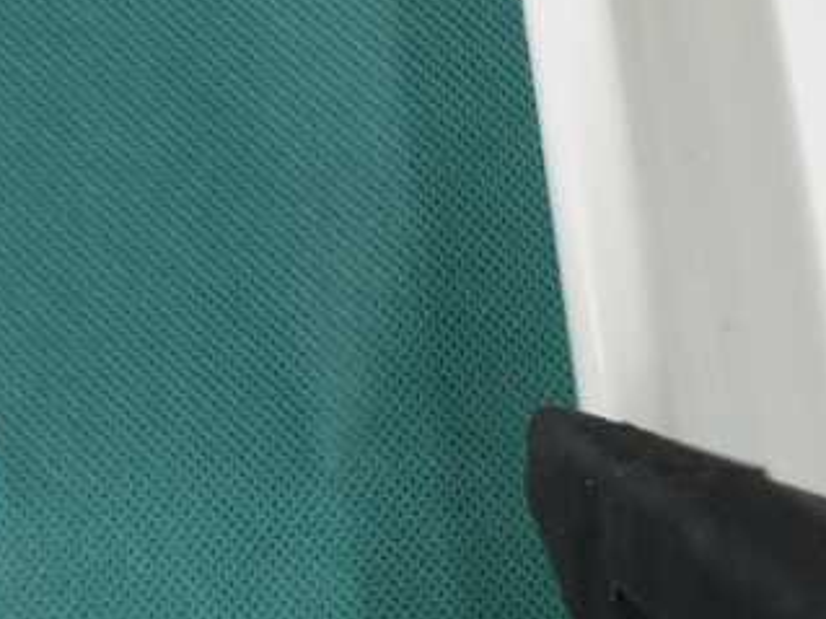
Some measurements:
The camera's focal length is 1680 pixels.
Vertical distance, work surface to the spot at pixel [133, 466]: 0.0 inches
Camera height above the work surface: 8.8 inches
